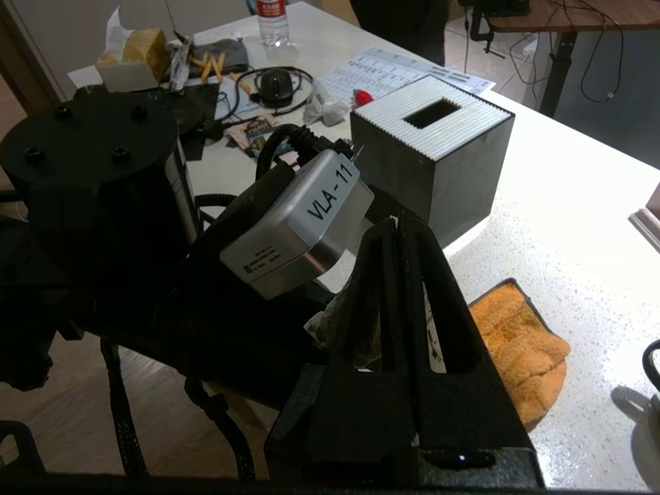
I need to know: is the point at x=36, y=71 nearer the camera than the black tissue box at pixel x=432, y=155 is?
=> no
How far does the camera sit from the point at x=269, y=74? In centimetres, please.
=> 87
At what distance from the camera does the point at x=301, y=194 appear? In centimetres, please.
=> 15
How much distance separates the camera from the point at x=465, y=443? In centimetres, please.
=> 7
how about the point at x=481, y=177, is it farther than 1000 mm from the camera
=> no
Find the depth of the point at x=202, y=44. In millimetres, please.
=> 1028
